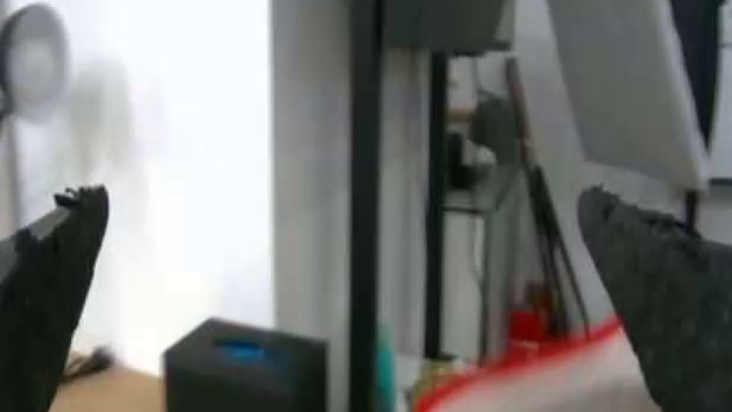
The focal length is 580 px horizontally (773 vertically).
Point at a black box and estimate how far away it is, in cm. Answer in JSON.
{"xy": [246, 388], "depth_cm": 73.4}
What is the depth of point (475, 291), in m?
1.894
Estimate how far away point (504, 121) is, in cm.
236.5
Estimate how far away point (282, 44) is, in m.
0.822
